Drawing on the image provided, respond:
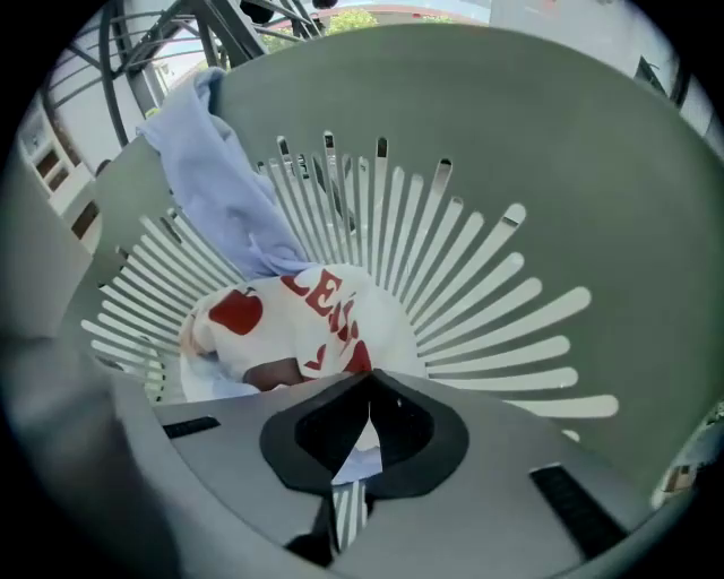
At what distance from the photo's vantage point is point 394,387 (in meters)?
0.084

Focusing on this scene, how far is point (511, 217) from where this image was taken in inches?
14.53

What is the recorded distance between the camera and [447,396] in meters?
0.070

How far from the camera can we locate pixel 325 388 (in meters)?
0.082

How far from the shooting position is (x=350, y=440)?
0.269ft

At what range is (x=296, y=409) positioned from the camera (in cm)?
5.9

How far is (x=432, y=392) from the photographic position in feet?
0.246
